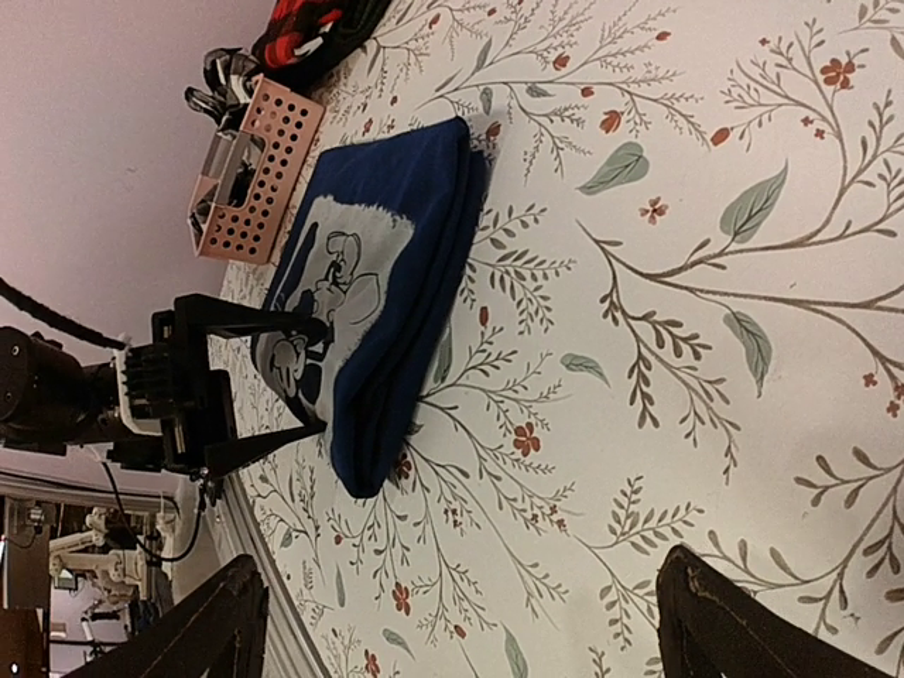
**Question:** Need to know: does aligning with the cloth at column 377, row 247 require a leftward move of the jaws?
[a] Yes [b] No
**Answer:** a

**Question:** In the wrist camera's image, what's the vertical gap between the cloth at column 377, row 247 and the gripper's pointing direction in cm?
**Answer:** up 1.8 cm

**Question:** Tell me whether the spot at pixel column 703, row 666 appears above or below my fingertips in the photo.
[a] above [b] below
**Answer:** b

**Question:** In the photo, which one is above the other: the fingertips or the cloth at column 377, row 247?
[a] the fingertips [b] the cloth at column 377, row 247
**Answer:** b

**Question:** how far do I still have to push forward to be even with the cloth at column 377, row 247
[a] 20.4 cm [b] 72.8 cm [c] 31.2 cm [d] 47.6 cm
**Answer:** a

